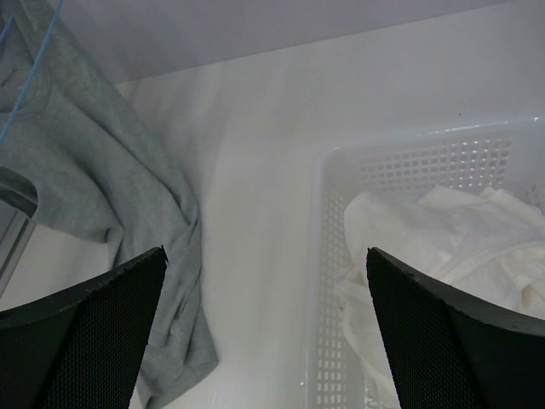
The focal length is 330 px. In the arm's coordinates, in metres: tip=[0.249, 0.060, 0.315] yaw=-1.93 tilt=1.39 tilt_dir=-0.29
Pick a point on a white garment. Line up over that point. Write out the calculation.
White garment: pixel (479, 243)
Where the gripper would land: (346, 326)
Gap right in the image ≈ 0.127 m
Gap up in the image ≈ 0.058 m
Image right, in the arm's axes = (cos(yaw), sin(yaw)) = (cos(-1.93), sin(-1.93)) = (-0.352, -0.936)
Image up, in the arm's axes = (-sin(yaw), cos(yaw)) = (0.936, -0.352)
Move = gap right · image right + gap up · image up = 0.127 · (-0.352, -0.936) + 0.058 · (0.936, -0.352) = (0.010, -0.139) m
New position = tip + move = (0.249, 0.060) + (0.010, -0.139) = (0.259, -0.079) m
Distance to move = √(0.010² + (-0.139)²) = 0.139 m
Lined up to begin with (within 0.02 m)? 0.139 ≥ 0.02, so no
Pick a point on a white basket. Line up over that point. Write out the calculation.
White basket: pixel (500, 153)
Where the gripper would land: (346, 326)
Gap right in the image ≈ 0.185 m
Gap up in the image ≈ 0.174 m
Image right, in the arm's axes = (cos(yaw), sin(yaw)) = (cos(-1.93), sin(-1.93)) = (-0.352, -0.936)
Image up, in the arm's axes = (-sin(yaw), cos(yaw)) = (0.936, -0.352)
Move = gap right · image right + gap up · image up = 0.185 · (-0.352, -0.936) + 0.174 · (0.936, -0.352) = (0.098, -0.234) m
New position = tip + move = (0.249, 0.060) + (0.098, -0.234) = (0.347, -0.174) m
Distance to move = √(0.098² + (-0.234)²) = 0.254 m
Lined up to begin with (within 0.02 m)? 0.254 ≥ 0.02, so no
